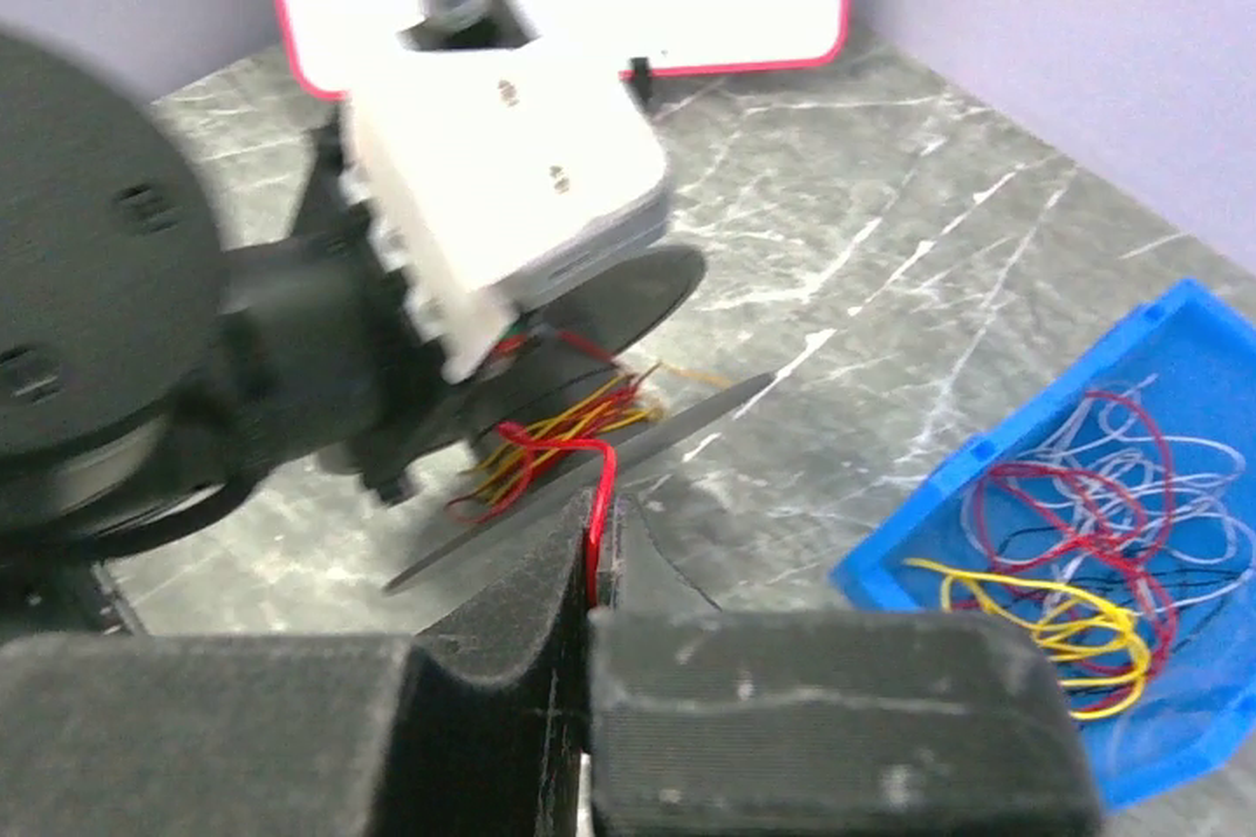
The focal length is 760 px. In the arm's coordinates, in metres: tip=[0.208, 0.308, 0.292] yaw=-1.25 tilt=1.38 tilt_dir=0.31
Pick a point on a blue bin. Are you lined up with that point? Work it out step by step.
Blue bin: at (1232, 393)
Where the gripper would land, going straight down: (609, 713)
Gap right in the image ≈ 0.331 m
Gap up in the image ≈ 0.150 m
Image right, in the arm's axes = (cos(yaw), sin(yaw)) = (cos(-1.25), sin(-1.25)) = (0.315, -0.949)
Image up, in the arm's axes = (-sin(yaw), cos(yaw)) = (0.949, 0.315)
Move = gap right × image right + gap up × image up = 0.331 × (0.315, -0.949) + 0.150 × (0.949, 0.315) = (0.247, -0.267) m
New position = tip + move = (0.208, 0.308) + (0.247, -0.267) = (0.455, 0.041) m
Distance to move = √(0.247² + (-0.267)²) = 0.364 m
Lined up (within 0.02 m)? 0.364 ≥ 0.02, so no
